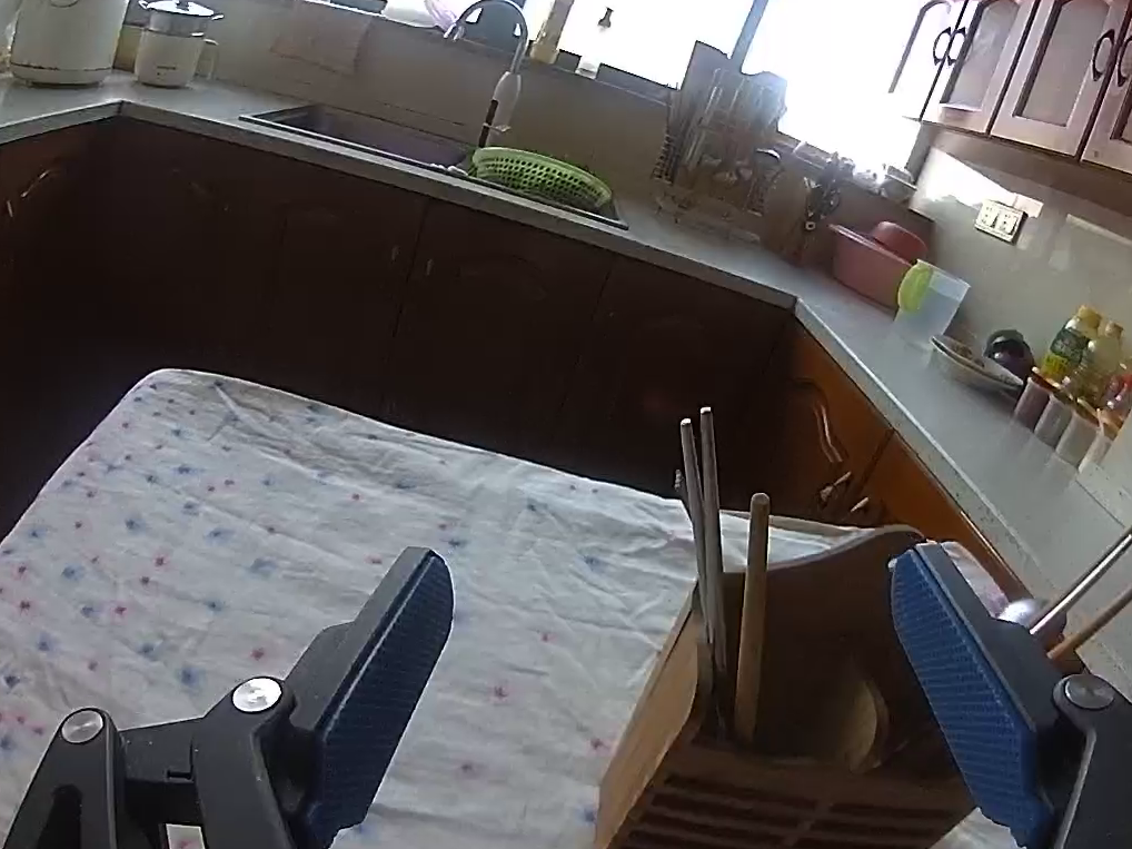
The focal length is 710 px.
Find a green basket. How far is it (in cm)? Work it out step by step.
Location: (540, 175)
Opposite edges: (470, 156), (612, 196)
Size in pixels = √((612 - 470)² + (196 - 156)²) = 148 px
Real size ≈ 32.6 cm
Depth = focal length · real size / size in pixels = 710 · 32.6 / 148 = 156.4 cm
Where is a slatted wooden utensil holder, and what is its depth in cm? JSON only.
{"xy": [689, 803], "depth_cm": 22.1}
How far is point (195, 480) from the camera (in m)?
0.377
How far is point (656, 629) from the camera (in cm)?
43.3
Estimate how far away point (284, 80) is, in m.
1.572
